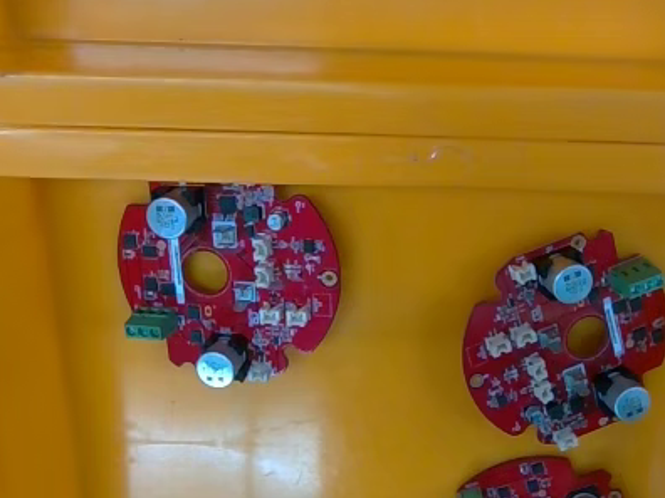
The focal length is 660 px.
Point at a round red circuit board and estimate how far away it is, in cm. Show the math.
Pixel: (518, 359)
Edge pixels: (469, 385), (663, 298)
Size in the image = √((663 − 469)² + (385 − 298)²) = 213 px
Real size ≈ 8.9 cm
Depth = focal length × real size ÷ size in the image = 660 × 8.9 ÷ 213 = 27.6 cm
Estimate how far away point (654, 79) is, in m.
0.21
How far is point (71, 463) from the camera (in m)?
0.29
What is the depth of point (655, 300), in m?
0.27
